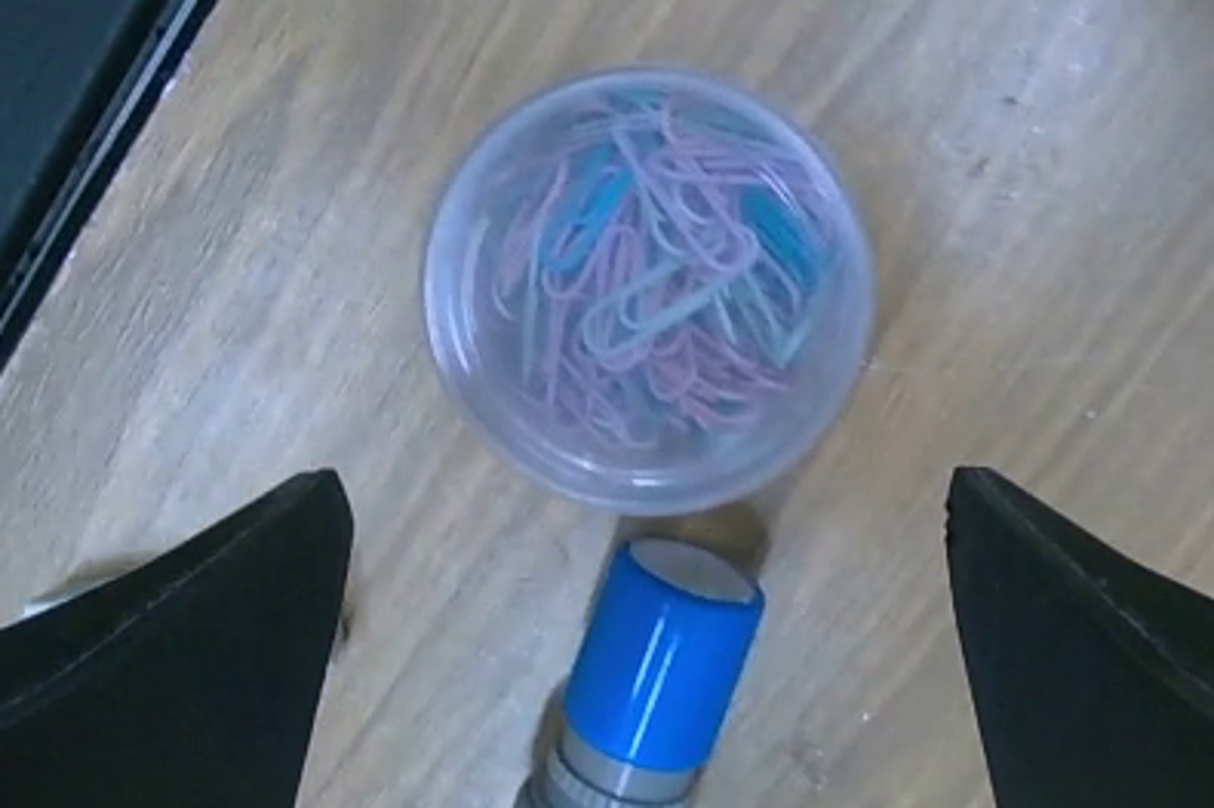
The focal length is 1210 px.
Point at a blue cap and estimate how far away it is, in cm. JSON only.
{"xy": [677, 609], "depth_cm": 19.4}
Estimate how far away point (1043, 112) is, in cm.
20.1
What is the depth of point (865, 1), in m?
0.199
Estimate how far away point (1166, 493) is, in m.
0.213
